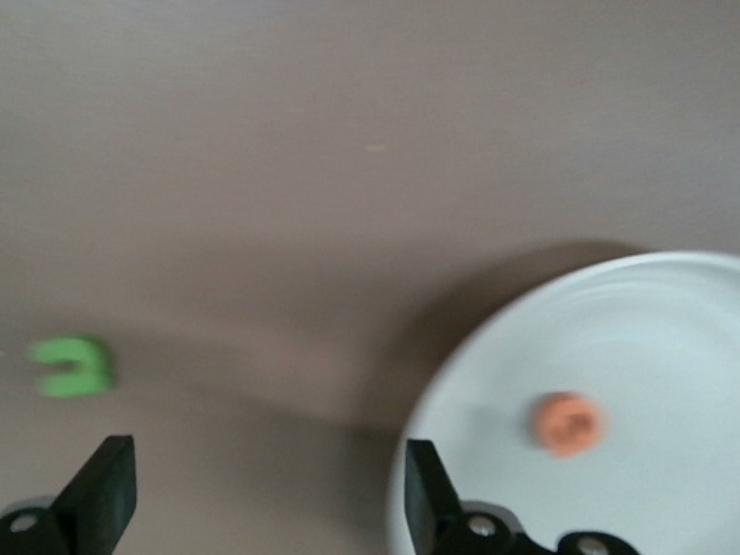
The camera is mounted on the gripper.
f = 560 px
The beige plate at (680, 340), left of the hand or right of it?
right
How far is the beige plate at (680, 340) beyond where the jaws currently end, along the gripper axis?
0.064 m
